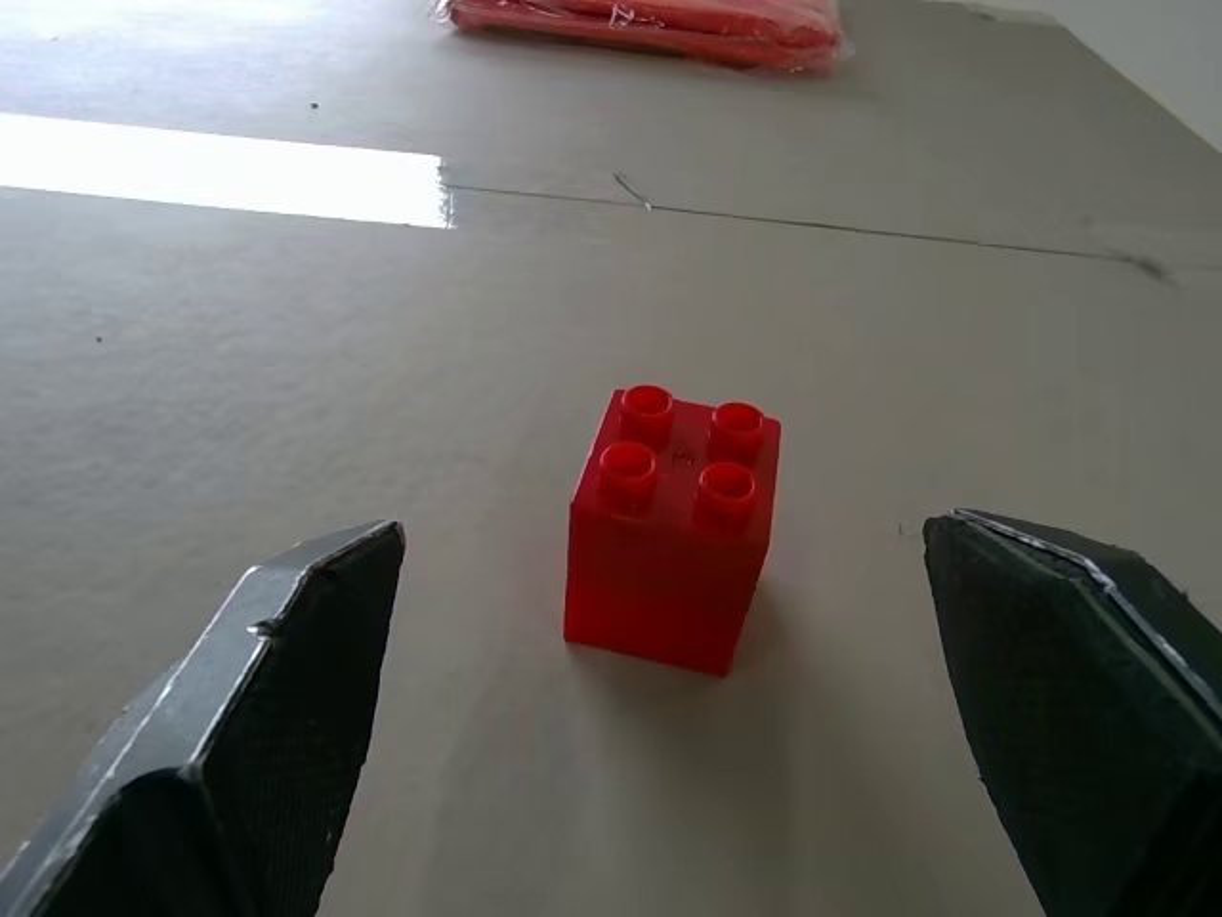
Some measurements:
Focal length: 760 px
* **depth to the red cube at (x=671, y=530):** 115mm
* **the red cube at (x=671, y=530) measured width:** 30mm
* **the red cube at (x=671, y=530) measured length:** 45mm
